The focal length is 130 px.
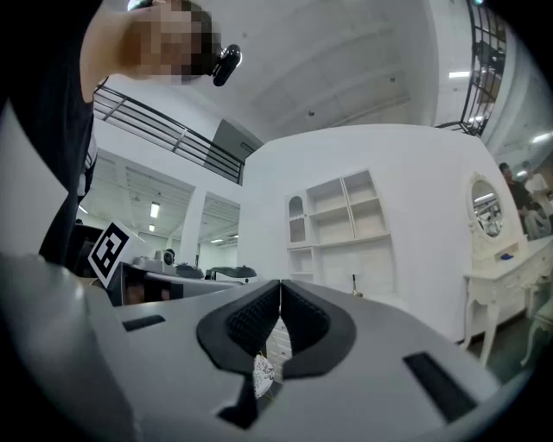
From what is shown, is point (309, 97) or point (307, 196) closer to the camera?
point (307, 196)

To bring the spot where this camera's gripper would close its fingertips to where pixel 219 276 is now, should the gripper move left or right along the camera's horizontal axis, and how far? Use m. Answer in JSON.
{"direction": "left", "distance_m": 0.711}

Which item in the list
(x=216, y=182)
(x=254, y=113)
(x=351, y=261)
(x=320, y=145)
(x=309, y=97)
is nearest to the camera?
(x=351, y=261)

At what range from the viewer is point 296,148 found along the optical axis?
2.057 m

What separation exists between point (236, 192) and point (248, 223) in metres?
0.806

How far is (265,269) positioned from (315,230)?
0.962 metres

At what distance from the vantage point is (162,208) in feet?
9.550

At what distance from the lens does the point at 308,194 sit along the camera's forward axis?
1.484 m

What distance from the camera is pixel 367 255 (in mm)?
1095

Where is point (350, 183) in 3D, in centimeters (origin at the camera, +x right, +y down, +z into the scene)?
(74.0, -36.6, 125.6)

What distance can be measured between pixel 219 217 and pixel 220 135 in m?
2.409

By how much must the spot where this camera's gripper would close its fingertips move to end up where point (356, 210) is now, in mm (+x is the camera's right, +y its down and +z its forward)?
(762, -131, 1078)

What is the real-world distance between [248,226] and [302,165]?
4.575 ft

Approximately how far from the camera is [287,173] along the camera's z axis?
2.031 metres

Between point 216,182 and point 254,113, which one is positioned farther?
point 254,113

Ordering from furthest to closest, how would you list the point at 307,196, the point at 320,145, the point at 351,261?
the point at 320,145 → the point at 307,196 → the point at 351,261

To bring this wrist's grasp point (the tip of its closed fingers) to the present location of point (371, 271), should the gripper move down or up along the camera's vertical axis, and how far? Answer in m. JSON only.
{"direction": "down", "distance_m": 0.450}

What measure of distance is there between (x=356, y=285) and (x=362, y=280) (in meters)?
0.078

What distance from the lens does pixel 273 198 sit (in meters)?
2.074

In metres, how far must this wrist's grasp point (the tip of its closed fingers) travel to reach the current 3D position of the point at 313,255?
1.171

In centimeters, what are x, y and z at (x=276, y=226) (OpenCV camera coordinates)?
(-5.7, 12.4, 189.1)

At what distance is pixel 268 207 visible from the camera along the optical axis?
6.923ft

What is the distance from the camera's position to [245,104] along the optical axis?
130.46 inches

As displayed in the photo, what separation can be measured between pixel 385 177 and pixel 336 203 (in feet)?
1.983

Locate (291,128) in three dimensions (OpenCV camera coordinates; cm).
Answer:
(42.4, -330.1, 422.7)

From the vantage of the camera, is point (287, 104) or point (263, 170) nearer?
point (263, 170)

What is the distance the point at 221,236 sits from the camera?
215.12 inches
